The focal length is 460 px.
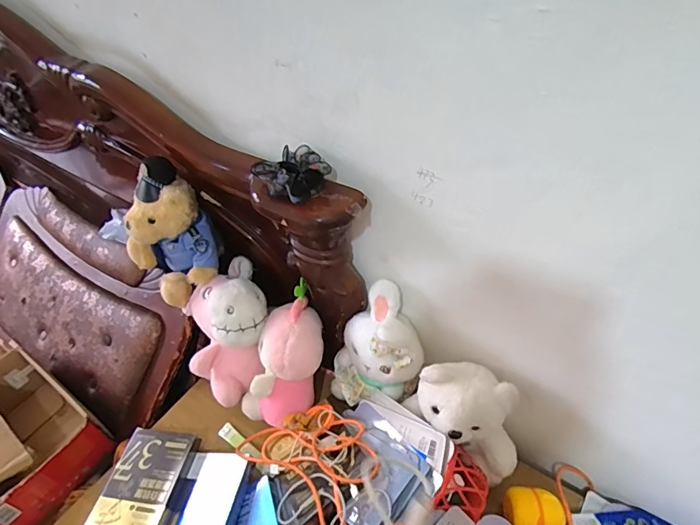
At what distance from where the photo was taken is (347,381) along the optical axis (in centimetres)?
79.2

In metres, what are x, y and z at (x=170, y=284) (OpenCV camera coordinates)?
(-0.307, 0.038, 0.777)

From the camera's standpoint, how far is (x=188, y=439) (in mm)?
746

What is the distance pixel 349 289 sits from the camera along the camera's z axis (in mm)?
696

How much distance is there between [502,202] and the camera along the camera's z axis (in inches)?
20.09

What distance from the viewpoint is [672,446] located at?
59.3cm

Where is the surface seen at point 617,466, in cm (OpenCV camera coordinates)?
(38.7, 29.7, 67.3)

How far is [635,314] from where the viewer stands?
495 mm

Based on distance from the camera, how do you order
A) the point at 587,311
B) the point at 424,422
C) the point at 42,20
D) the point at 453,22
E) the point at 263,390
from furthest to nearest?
1. the point at 42,20
2. the point at 263,390
3. the point at 424,422
4. the point at 587,311
5. the point at 453,22

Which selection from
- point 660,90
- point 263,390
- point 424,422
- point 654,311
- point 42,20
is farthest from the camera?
point 42,20

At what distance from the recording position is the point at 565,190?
0.455 meters

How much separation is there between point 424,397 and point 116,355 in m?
0.597

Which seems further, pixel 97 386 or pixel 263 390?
pixel 97 386

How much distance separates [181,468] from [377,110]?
2.020 feet

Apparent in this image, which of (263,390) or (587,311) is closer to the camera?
(587,311)

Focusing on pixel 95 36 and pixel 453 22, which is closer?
pixel 453 22

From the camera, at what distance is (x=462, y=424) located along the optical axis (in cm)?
62.6

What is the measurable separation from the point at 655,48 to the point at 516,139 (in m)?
0.128

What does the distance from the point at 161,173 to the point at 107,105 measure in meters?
0.197

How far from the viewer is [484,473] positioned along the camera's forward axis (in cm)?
68.2

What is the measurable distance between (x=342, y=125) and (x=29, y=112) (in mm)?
874

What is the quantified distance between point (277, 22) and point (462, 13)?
22.9 cm

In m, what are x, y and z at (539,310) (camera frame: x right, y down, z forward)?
(0.237, 0.060, 0.579)
